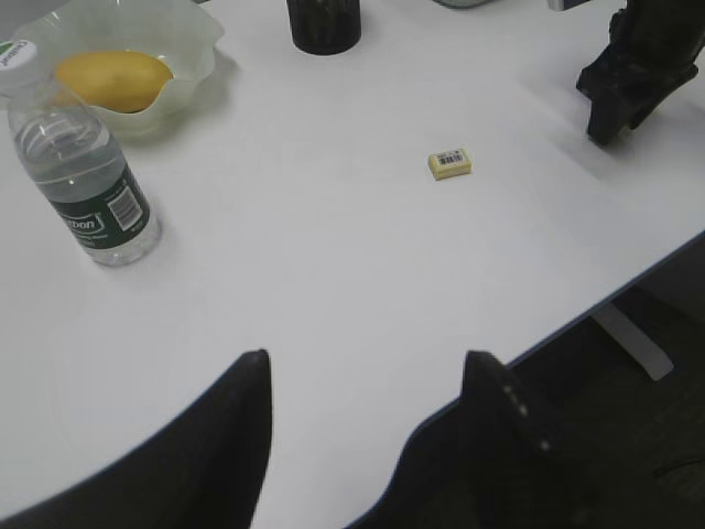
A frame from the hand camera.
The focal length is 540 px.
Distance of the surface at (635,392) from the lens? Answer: 103.2cm.
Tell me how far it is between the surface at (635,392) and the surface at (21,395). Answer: 102.2cm.
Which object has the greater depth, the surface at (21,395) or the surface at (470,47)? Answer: The surface at (470,47).
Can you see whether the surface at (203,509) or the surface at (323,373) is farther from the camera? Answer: The surface at (323,373).
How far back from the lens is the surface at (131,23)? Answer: 59.6cm.
